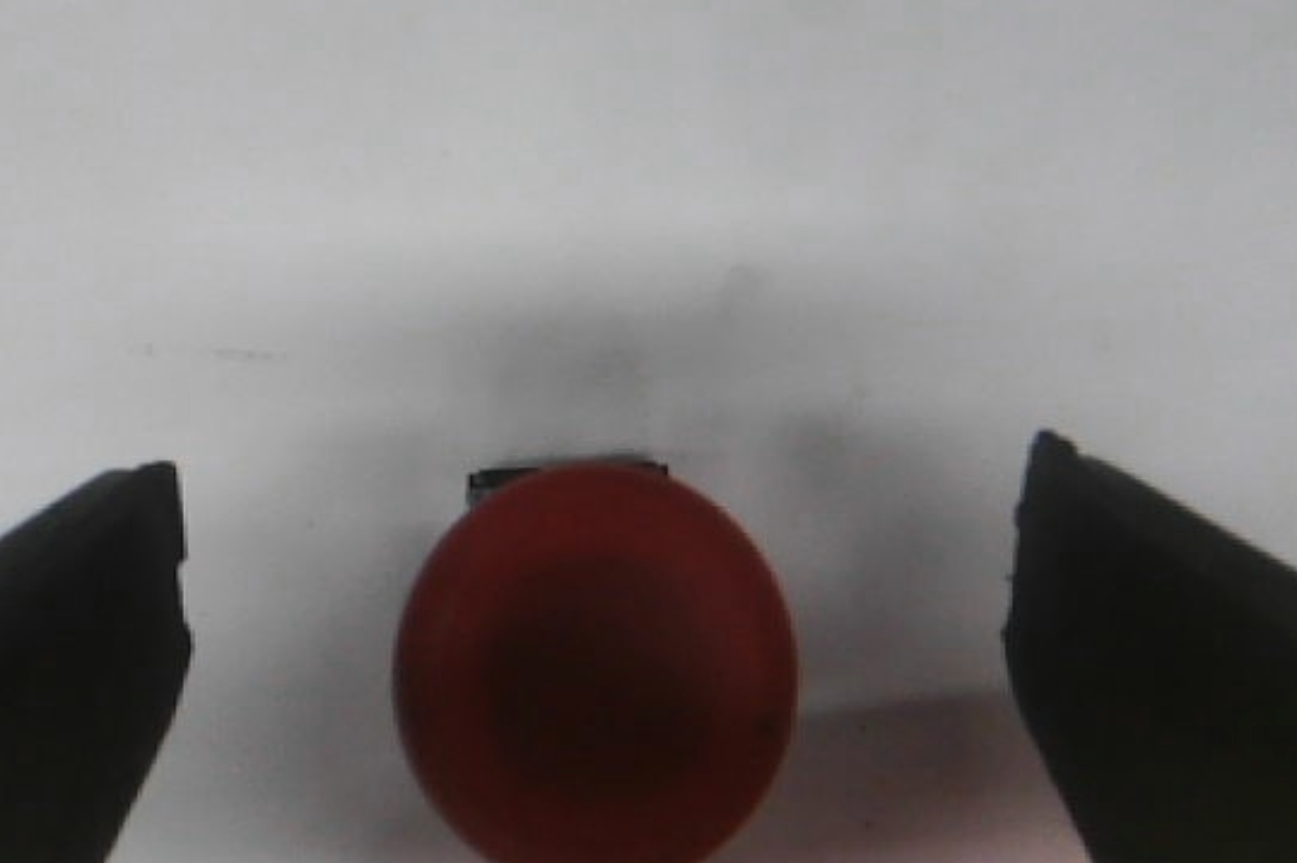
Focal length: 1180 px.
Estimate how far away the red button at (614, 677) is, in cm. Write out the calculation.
True span ≈ 3.9 cm
Edges: (396, 677), (794, 677)
Apparent span = 794 - 396 = 398 px
Depth = focal length * true span / apparent span = 1180 * 3.9 / 398 = 11.6 cm
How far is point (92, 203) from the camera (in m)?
0.194
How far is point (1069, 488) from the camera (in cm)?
9.5
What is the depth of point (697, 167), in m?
0.203
